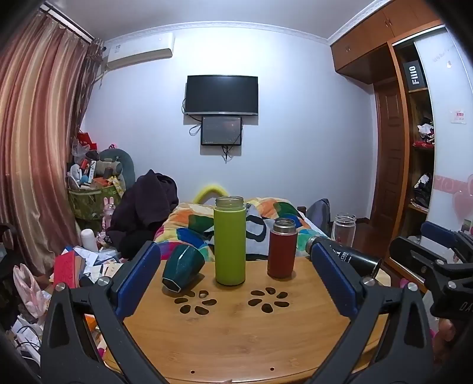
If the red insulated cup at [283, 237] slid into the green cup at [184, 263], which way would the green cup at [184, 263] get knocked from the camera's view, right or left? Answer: Left.
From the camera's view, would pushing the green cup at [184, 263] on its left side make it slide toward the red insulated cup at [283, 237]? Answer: Yes.
